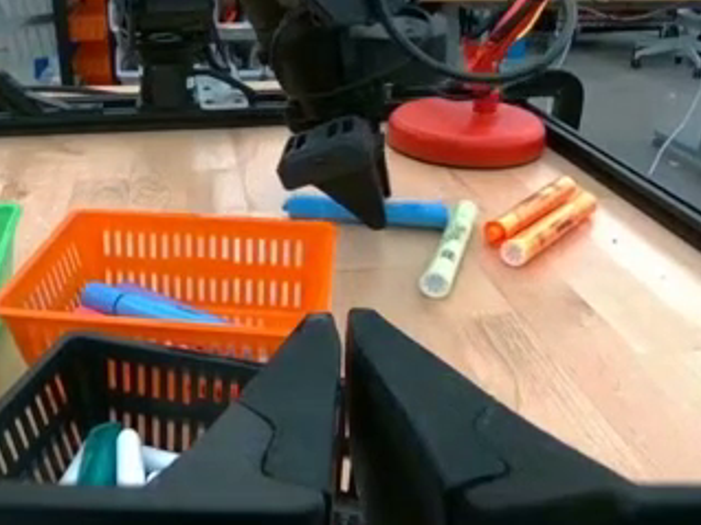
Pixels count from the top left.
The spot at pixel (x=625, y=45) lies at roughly 179.4 in from the camera.
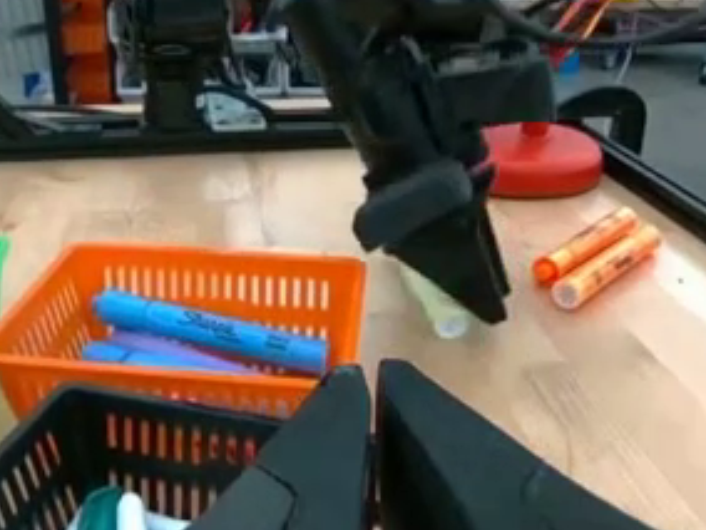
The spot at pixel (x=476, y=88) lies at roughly 16.8 in from the camera.
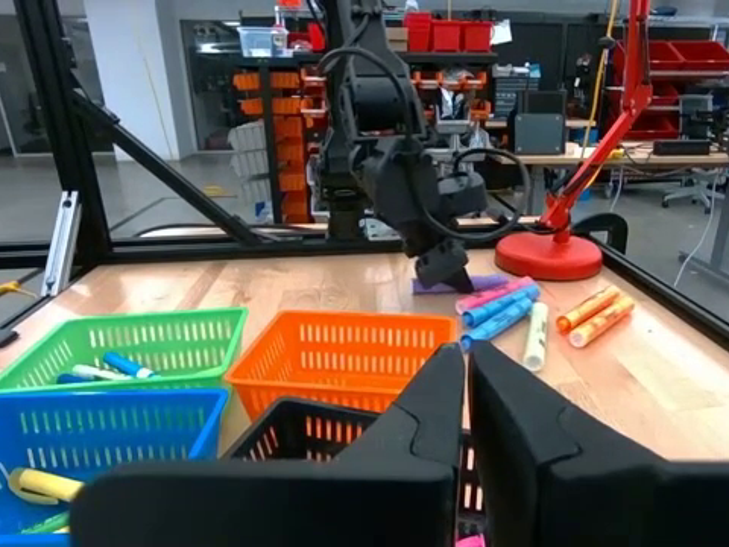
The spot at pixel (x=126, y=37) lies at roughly 172.1 in from the camera.
